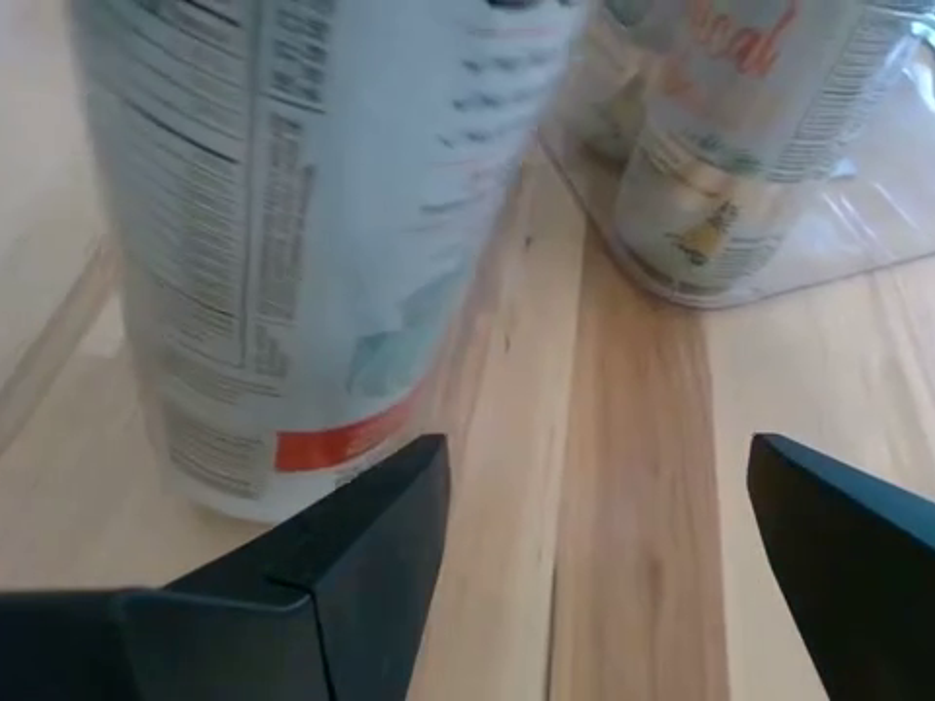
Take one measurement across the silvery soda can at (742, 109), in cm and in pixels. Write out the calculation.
True span ≈ 5.3 cm
Opposite edges: (667, 57), (828, 169)
Span in the image = √((828 - 667)² + (169 - 57)²) = 196 px
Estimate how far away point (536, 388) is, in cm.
18.4
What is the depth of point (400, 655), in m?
0.081
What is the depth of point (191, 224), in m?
0.083
